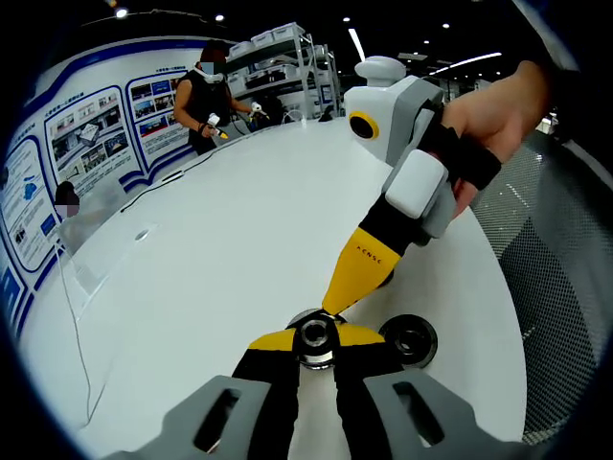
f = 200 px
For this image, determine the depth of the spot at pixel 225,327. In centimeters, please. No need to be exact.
About 15 cm
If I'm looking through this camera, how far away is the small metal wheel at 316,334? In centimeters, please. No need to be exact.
About 13 cm
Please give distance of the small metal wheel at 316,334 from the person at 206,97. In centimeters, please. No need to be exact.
About 159 cm
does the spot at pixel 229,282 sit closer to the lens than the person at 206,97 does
Yep
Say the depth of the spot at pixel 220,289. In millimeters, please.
About 188 mm
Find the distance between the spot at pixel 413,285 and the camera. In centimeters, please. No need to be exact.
About 16 cm
